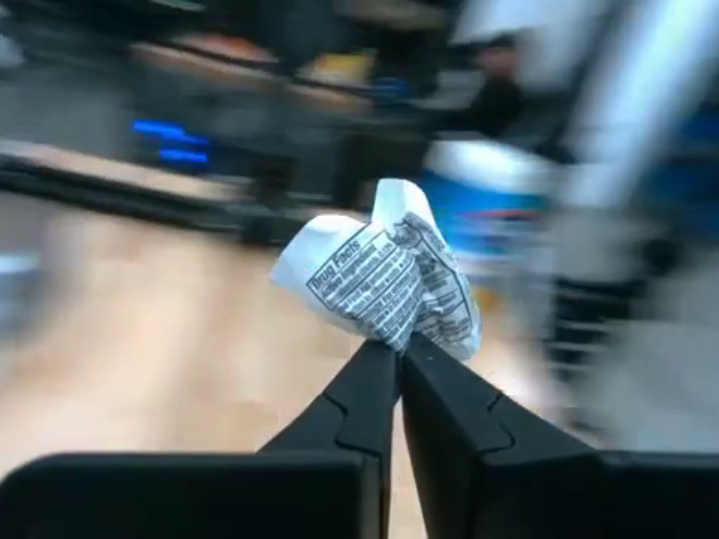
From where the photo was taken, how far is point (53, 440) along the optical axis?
0.35 metres

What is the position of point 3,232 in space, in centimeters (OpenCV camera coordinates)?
(-41.0, -4.2, 55.0)

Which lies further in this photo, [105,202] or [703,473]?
[105,202]

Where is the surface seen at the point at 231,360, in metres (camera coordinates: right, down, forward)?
(-0.126, 0.089, 0.474)

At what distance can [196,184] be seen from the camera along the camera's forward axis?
79.7cm

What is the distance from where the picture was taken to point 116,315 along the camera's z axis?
485mm

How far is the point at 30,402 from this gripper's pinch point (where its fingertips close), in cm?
38.2

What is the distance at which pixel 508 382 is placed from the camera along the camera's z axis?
570 millimetres

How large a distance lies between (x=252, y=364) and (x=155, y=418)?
110 mm

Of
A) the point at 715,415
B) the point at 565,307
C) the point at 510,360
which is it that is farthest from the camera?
the point at 715,415

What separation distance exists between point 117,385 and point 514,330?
0.49 m

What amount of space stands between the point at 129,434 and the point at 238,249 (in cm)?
33.7

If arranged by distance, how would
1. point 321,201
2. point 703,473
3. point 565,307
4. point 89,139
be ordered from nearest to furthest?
point 703,473 < point 321,201 < point 565,307 < point 89,139

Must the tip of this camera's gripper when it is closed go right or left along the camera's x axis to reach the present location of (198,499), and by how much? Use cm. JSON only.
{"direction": "left", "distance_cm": 2.1}

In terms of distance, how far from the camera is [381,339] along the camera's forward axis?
0.10 m

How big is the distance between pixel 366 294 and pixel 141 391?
373mm

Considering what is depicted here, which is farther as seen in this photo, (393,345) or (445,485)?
(393,345)

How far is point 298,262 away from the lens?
10.7cm

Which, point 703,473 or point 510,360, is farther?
point 510,360

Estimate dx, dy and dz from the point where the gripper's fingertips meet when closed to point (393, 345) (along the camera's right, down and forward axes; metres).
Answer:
(-0.002, -0.005, -0.011)

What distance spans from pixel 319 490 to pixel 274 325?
1.695ft

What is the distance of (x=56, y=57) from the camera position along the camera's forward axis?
3960 mm

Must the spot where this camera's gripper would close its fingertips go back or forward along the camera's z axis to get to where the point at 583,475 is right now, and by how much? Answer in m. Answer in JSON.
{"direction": "back", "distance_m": 0.072}

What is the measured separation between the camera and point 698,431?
2000mm

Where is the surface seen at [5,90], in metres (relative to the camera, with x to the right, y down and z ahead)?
(-2.386, -1.207, 3.216)

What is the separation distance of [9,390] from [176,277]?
0.22m

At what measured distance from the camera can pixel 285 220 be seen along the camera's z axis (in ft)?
2.22
